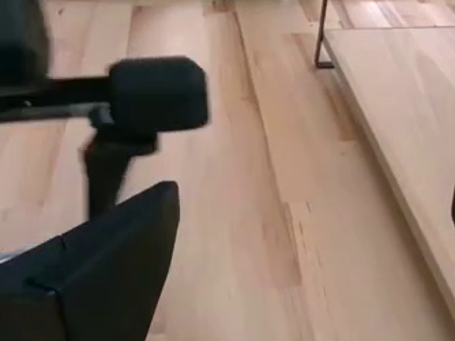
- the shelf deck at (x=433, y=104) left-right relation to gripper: right
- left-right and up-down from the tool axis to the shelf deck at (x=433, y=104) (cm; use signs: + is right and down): [12.8, 7.2]
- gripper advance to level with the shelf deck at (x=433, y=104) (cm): 28.6
